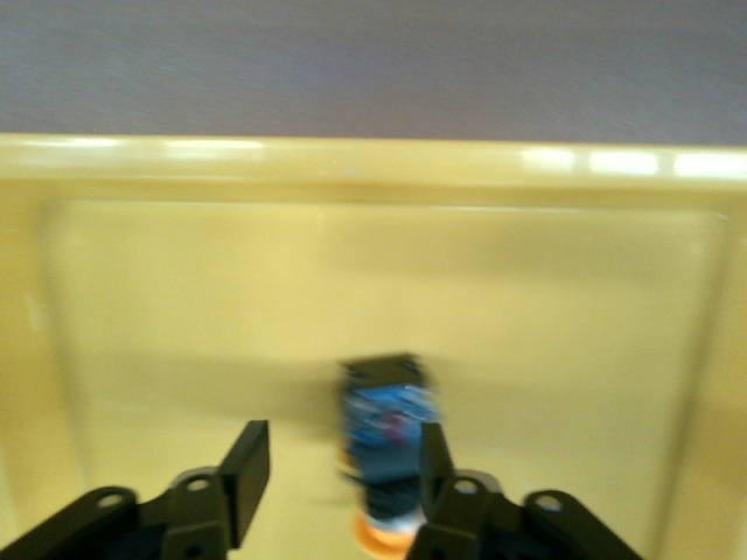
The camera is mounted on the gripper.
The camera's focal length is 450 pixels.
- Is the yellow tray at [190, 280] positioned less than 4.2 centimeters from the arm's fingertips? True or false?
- false
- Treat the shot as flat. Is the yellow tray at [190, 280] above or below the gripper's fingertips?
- above
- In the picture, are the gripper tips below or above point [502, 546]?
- above
